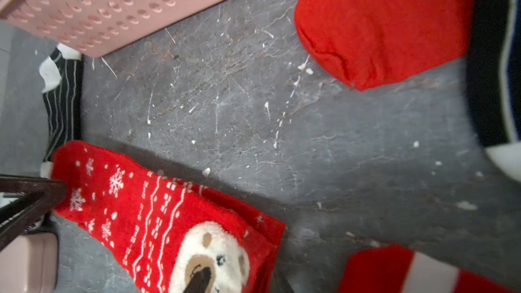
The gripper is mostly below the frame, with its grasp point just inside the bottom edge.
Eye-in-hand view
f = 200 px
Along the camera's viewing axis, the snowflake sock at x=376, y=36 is 0.10 m out.
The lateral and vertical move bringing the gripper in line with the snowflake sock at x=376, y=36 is 0.07 m to the right and 0.10 m up.
